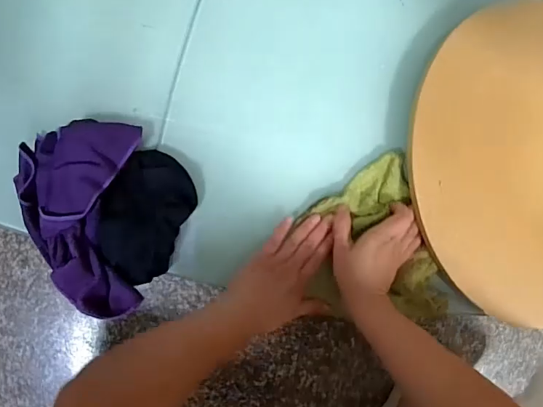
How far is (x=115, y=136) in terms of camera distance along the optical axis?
0.483 meters

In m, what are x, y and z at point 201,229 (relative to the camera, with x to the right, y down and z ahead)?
(-0.083, 0.031, 0.525)

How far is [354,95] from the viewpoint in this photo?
0.525 m

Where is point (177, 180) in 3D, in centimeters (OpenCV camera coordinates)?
(-10.6, -2.3, 49.3)

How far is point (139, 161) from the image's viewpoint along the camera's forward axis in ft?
1.616

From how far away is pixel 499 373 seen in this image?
2.111ft

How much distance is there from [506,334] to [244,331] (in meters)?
0.466

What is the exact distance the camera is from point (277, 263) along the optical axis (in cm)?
49.1

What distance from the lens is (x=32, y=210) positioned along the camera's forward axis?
18.63 inches

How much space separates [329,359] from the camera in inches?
24.50

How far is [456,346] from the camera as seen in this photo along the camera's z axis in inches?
24.80

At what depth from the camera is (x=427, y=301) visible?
0.522 metres

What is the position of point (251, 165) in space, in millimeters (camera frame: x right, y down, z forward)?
(-24, -43, 520)

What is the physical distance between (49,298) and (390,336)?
1.548ft

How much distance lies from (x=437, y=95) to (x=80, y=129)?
0.424 metres
